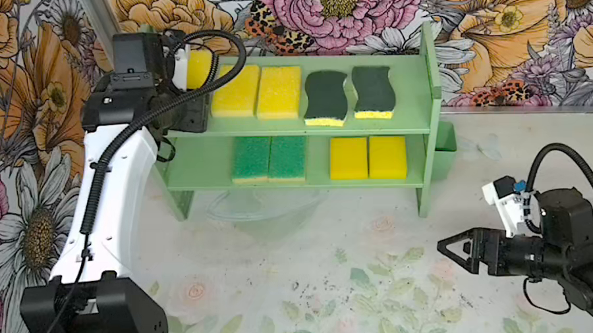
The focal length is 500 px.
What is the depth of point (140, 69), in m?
0.614
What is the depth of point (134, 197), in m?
0.527
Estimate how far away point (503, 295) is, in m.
0.934
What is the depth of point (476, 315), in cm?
91.0
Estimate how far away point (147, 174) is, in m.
0.559
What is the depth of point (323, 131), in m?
0.828
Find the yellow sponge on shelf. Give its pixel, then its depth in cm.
(387, 154), 96.2 cm
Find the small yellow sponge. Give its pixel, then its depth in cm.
(348, 154), 96.0 cm
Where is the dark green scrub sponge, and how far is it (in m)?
(375, 101), 0.846 m
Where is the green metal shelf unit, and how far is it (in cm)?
(282, 124), 83.4 cm
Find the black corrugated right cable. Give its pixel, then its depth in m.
(533, 185), 0.737 m
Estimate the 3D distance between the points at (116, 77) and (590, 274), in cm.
62.5
